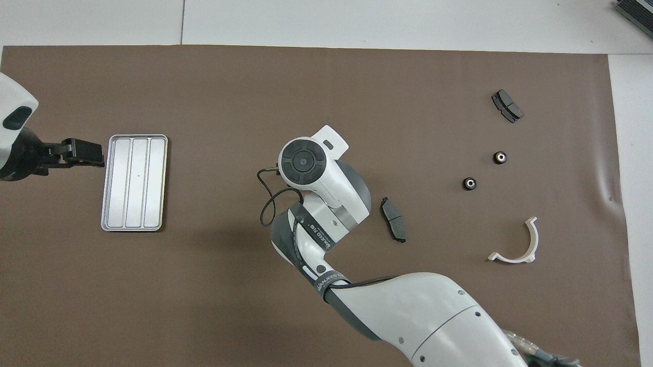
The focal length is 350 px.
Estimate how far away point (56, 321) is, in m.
0.821
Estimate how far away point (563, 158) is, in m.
0.890
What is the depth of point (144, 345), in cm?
81.6
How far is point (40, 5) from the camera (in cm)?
95.3
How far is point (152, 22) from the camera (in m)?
0.942
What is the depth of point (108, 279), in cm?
83.3
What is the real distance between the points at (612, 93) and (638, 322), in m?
0.579
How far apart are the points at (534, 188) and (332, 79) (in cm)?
58.6
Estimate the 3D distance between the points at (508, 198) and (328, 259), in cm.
48.0
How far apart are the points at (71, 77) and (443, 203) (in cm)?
102.4
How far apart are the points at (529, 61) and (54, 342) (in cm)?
137.1
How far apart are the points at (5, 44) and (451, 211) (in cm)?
125.4
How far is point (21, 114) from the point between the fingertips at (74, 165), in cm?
19.7
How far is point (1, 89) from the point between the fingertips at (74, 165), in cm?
20.9
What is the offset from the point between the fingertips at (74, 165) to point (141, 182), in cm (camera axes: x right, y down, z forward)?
-4.1, 2.8, 28.5
